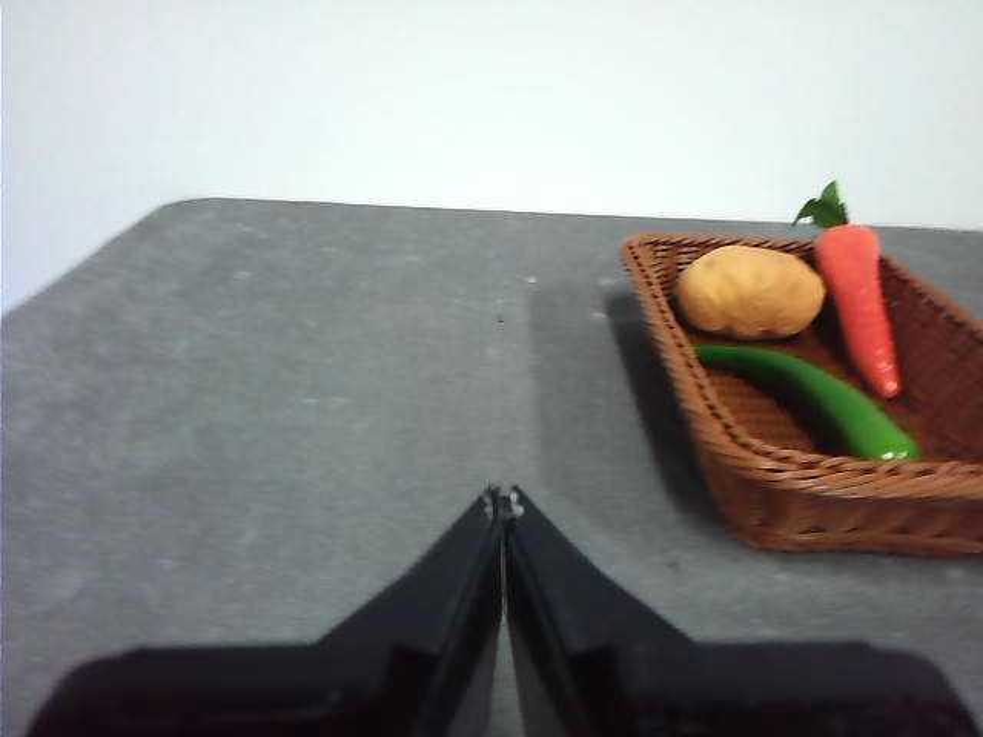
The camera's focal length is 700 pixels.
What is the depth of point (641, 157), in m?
0.729
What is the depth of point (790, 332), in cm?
46.5
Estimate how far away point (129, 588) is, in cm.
27.7
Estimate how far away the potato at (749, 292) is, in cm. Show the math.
Physical size ≈ 9.5 cm
Edge pixels: (678, 278), (822, 308)
Size in the image = √((822 - 678)² + (308 - 278)²) = 147 px
Depth = focal length × physical size / size in the image = 700 × 9.5 / 147 = 45.2 cm
